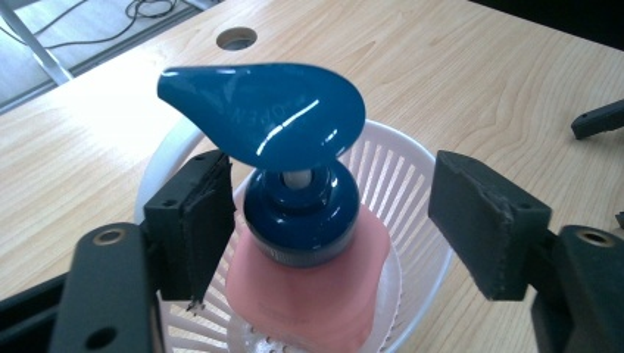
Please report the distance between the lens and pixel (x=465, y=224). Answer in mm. 87
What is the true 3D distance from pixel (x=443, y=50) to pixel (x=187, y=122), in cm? 34.3
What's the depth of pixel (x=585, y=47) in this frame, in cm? 35.2
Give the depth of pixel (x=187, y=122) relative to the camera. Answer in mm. 98
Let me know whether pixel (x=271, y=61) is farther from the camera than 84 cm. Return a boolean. False
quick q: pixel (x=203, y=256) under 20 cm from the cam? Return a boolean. True
